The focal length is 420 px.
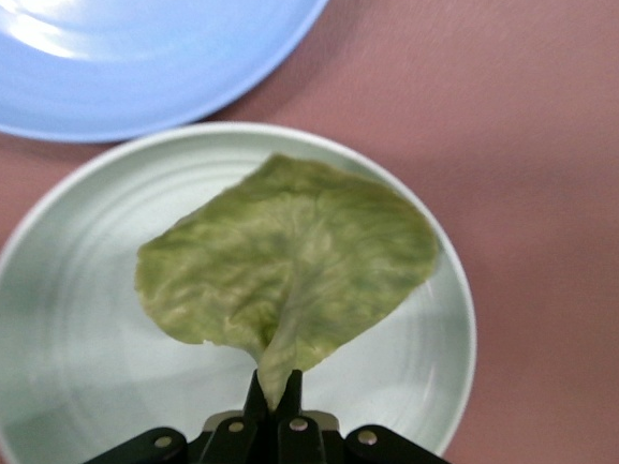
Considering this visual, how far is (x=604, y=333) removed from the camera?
21.5 cm

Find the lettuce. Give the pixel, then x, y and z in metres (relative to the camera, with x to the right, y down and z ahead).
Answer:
[286,264], at (-0.009, 0.013, 0.170)

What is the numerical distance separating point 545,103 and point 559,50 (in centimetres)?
2.2

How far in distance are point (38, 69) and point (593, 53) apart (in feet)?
0.748

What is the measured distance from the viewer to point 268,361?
0.150 m

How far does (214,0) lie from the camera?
0.526ft

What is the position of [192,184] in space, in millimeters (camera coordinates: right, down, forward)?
(-48, -19, 169)

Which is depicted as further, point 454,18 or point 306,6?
point 454,18

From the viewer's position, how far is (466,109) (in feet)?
0.591

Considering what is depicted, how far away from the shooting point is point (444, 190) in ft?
0.615

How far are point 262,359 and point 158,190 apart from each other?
0.259ft

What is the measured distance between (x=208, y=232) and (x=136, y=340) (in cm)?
6.6

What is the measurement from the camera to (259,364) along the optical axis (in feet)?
0.502

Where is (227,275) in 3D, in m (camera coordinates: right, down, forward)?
(-0.033, 0.018, 0.169)

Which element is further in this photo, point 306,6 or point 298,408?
point 306,6

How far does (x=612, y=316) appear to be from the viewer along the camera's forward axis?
213mm

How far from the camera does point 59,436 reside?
0.171m

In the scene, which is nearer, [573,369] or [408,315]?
[408,315]
